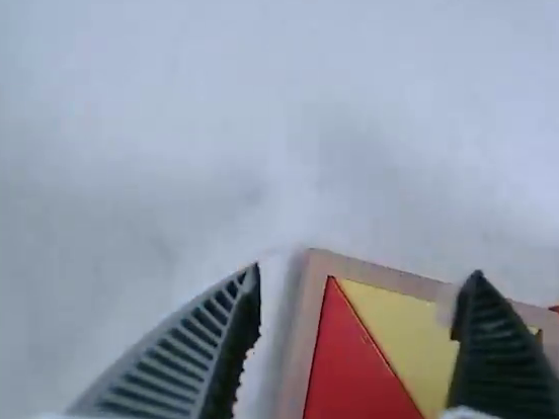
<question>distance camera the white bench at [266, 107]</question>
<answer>206 millimetres</answer>
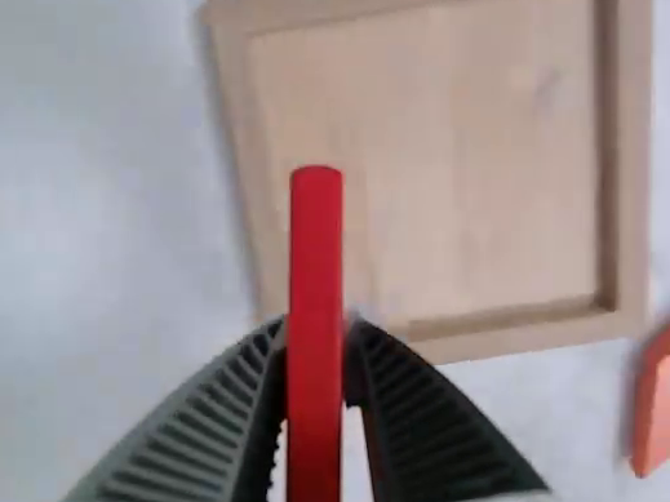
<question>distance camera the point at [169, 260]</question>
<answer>189 millimetres</answer>
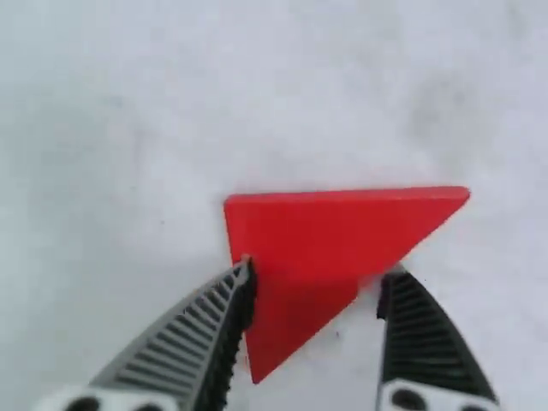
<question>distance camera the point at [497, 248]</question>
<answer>121 millimetres</answer>
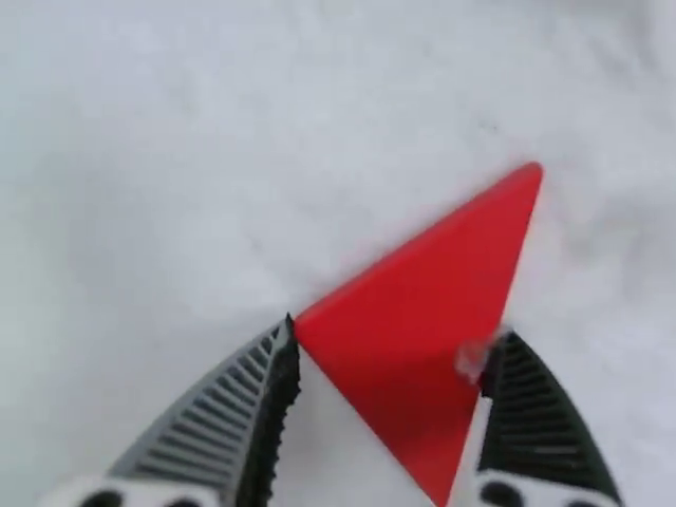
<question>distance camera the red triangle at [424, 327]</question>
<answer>116 millimetres</answer>
